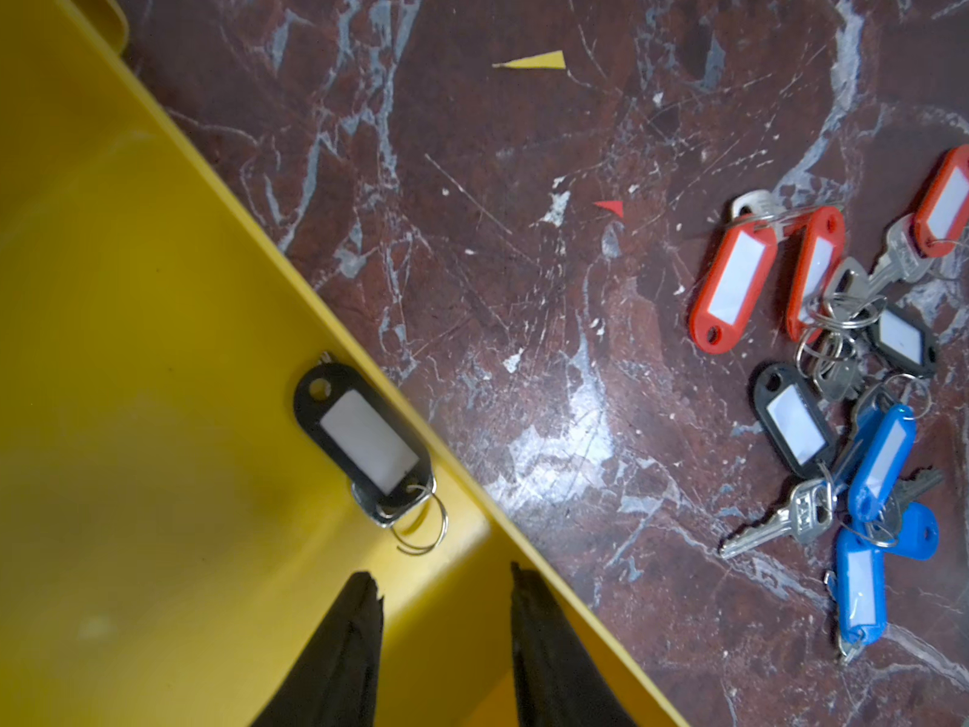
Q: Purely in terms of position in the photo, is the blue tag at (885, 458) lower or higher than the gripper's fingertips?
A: higher
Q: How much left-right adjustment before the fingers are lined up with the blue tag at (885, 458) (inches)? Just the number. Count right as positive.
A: 7.0
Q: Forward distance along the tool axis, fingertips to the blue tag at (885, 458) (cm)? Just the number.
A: 6.7
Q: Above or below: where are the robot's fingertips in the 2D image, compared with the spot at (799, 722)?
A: above
